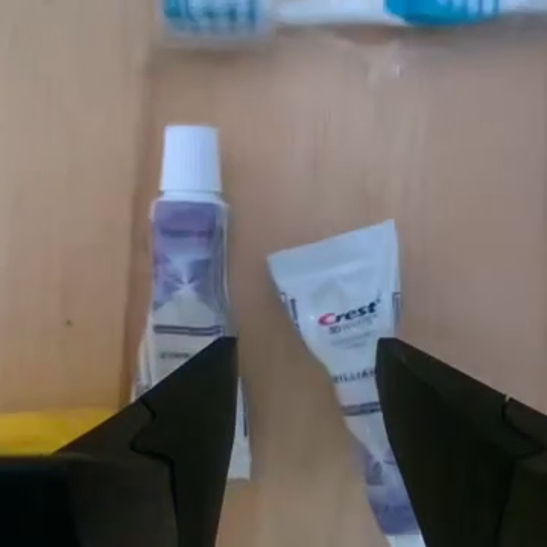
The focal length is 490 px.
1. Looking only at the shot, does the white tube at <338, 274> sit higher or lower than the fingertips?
higher
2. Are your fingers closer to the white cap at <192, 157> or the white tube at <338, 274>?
white tube
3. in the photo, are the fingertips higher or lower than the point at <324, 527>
higher
